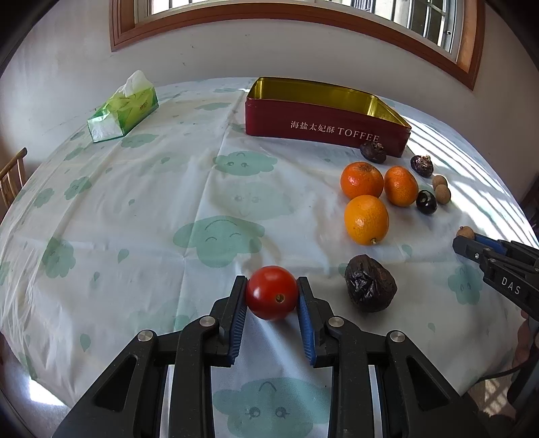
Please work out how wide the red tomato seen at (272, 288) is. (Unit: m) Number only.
0.027
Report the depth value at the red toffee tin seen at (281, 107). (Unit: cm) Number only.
21.4
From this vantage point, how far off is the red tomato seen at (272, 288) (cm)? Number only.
9.9
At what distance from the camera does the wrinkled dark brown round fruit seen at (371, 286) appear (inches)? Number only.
4.0
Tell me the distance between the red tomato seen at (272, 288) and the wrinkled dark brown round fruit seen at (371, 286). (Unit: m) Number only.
0.055
